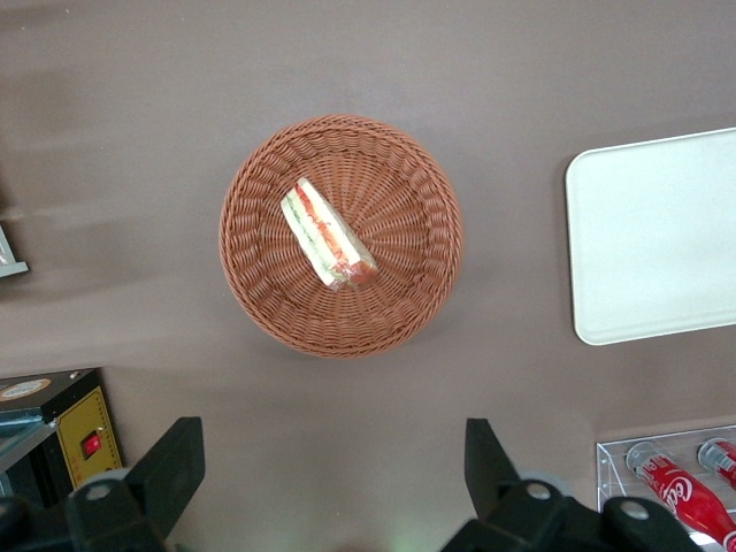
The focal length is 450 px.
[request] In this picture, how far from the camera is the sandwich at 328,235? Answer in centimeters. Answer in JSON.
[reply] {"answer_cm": 49.0}
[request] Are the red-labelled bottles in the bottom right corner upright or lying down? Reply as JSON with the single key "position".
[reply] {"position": "lying down"}
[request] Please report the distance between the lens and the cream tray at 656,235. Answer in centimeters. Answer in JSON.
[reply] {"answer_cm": 59.6}
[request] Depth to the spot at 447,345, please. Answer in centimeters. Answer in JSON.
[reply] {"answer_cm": 62.4}
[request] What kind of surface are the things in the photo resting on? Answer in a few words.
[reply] A smooth, plain grey surface
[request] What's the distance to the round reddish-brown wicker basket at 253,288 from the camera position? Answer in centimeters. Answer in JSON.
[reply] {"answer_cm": 56.3}
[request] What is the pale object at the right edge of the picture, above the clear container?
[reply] It is a flat, pale rectangular tray with rounded corners.
